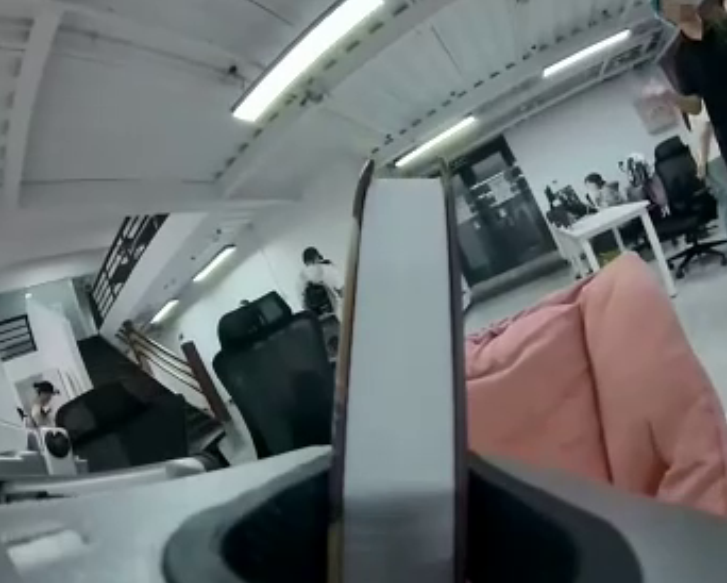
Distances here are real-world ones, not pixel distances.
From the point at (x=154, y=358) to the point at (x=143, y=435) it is 495.1 centimetres.
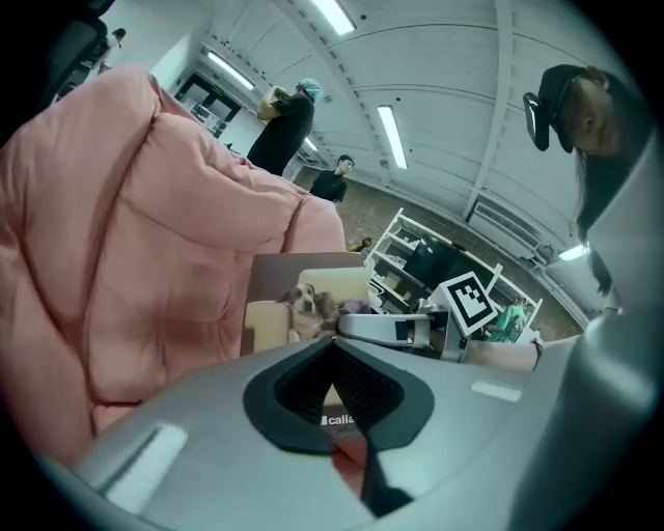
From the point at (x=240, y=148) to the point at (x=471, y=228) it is 623.6 centimetres.
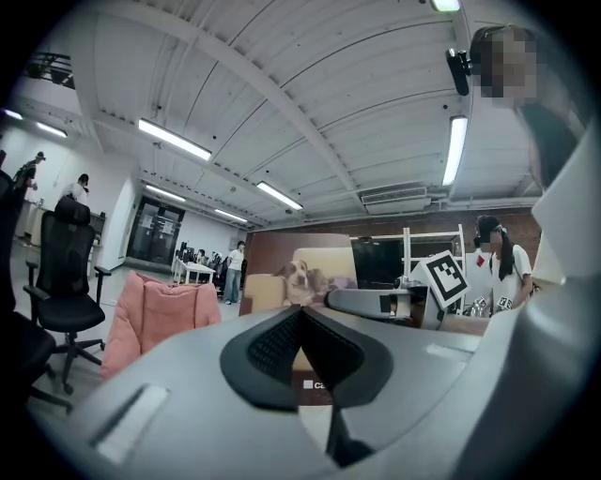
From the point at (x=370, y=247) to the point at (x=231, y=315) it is 307.5 centimetres.
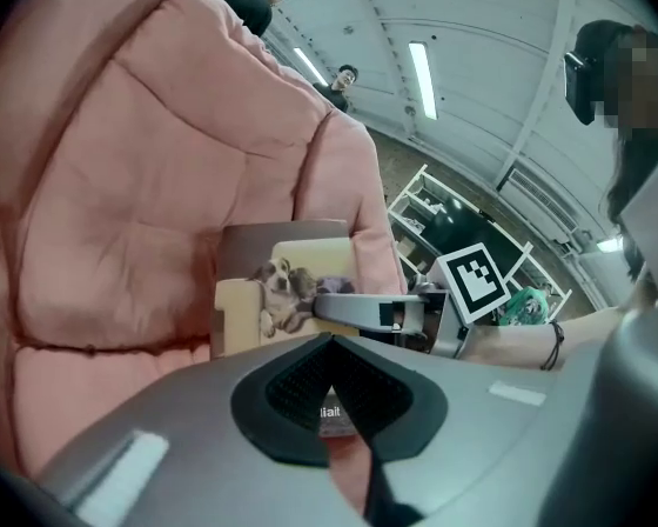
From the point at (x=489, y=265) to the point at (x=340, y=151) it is 32.7 centimetres.
